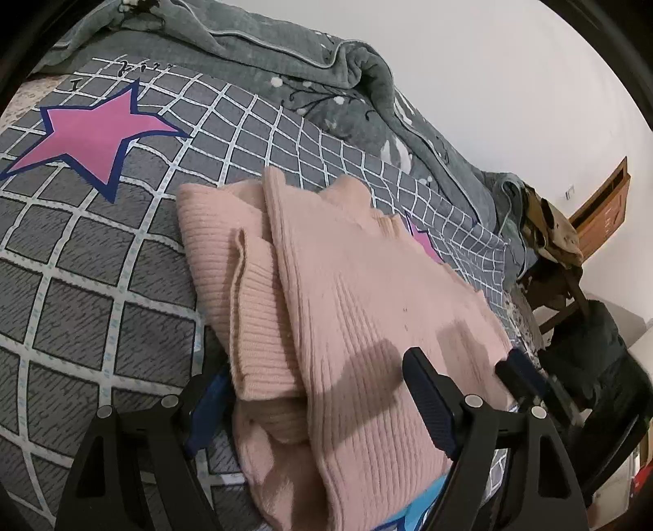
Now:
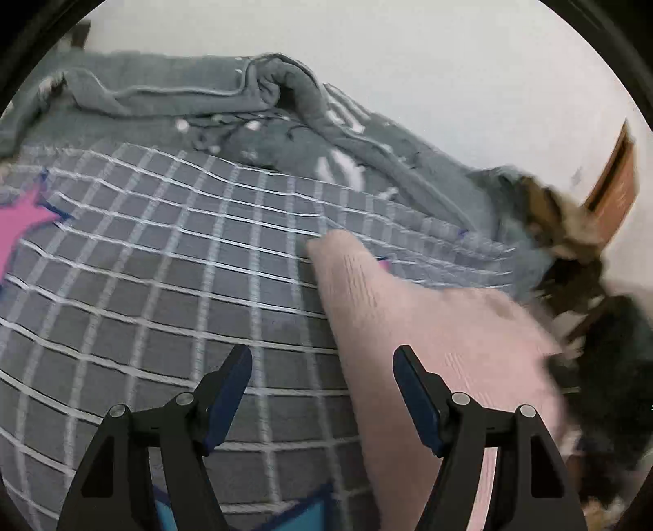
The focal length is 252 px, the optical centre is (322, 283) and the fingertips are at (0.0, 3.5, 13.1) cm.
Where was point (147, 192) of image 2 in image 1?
[257, 133]
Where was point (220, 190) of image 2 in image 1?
[314, 149]
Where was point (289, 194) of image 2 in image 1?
[361, 167]
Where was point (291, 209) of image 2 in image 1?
[366, 179]
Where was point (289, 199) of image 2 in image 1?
[361, 171]
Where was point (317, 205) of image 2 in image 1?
[382, 180]
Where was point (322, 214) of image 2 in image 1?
[387, 187]
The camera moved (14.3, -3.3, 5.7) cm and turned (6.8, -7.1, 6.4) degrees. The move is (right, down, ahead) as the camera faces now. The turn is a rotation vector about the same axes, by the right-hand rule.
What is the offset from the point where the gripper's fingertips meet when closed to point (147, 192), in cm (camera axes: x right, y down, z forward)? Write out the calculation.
Same point in image 1: (257, 133)
Lens distortion: too large to triangulate
Depth by eye: about 22.6 cm
Right of the camera: about -20.3 cm
Down from the camera: about -10.6 cm
Offset = (right, down, depth) - fingertips = (-20.3, -10.6, 22.6) - (0.0, 3.5, 13.1) = (-20.3, -14.1, 9.5) cm
Is that point where the fingertips would close? no
